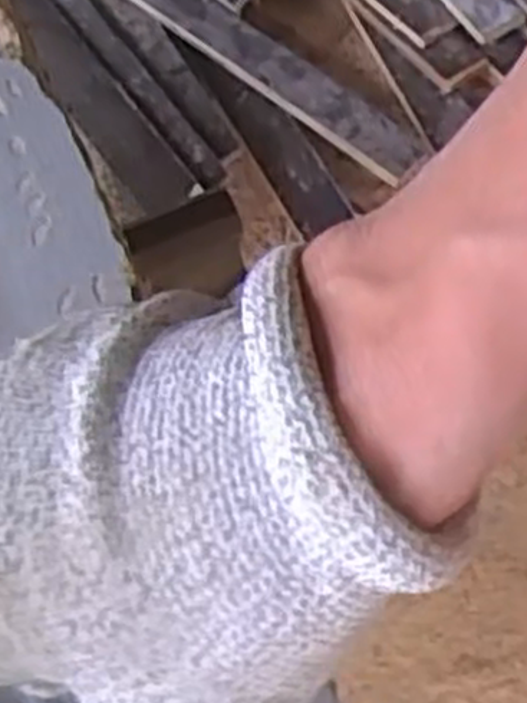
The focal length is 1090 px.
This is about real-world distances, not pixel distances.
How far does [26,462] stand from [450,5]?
110.5cm

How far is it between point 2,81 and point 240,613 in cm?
21.6

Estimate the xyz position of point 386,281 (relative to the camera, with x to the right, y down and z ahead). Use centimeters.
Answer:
(2.3, -1.3, 19.9)

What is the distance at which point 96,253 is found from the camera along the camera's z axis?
0.327 m

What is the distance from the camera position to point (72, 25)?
119.8 centimetres

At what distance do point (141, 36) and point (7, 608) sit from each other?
1087 mm

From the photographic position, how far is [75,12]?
1209 millimetres

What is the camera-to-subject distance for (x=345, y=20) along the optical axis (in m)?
1.339

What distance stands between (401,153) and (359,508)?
1009 mm

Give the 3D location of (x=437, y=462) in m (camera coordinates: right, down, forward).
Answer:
(0.030, 0.019, 0.191)

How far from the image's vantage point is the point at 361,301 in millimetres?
200

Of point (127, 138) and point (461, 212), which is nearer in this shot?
point (461, 212)

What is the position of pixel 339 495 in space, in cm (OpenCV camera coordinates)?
(1.3, 2.4, 18.9)

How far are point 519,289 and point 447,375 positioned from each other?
0.019m

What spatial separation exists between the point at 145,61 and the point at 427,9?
32.7 cm

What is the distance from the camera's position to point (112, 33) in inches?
47.32

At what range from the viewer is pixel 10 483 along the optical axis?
21.7cm

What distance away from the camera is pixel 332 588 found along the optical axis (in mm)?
200

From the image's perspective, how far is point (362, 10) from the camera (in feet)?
4.085
